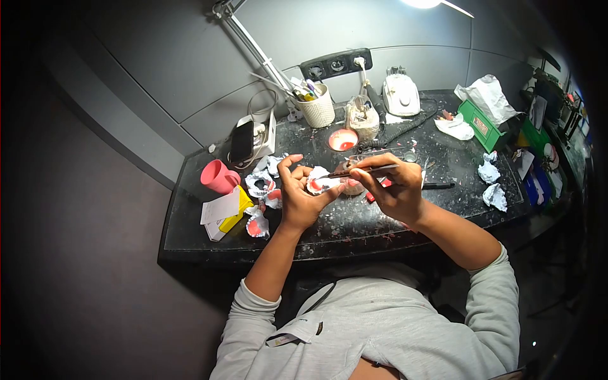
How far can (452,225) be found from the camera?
25.1 cm

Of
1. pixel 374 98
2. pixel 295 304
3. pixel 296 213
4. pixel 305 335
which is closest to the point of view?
pixel 305 335

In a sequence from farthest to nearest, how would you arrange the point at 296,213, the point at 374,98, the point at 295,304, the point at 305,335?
the point at 374,98 > the point at 295,304 > the point at 296,213 > the point at 305,335

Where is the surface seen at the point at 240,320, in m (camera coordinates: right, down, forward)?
(-0.124, 0.248, 0.334)

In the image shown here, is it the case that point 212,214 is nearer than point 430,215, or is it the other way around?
point 430,215

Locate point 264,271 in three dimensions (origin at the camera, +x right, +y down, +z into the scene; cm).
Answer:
(-7.3, 14.5, 37.3)

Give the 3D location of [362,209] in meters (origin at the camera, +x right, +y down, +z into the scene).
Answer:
(0.134, 0.020, 0.412)

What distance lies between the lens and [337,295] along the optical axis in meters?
0.35

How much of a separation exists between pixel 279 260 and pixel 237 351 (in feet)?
0.66

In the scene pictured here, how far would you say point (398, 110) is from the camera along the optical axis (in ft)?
1.52

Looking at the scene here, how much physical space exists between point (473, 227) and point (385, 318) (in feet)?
0.73

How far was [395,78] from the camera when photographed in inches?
17.35

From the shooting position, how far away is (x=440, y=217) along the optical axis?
0.850 feet

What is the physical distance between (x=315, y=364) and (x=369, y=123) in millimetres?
490

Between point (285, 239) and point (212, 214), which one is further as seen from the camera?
point (212, 214)

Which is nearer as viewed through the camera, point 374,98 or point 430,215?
point 430,215

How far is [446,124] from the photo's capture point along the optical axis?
0.39 m

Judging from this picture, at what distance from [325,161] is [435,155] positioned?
0.958 ft

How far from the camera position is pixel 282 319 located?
40.1 cm

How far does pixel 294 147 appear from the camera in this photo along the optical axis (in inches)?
22.20

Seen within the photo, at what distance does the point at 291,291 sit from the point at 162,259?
1.736ft

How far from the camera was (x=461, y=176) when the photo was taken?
346 mm

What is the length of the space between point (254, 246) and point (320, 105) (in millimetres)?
408
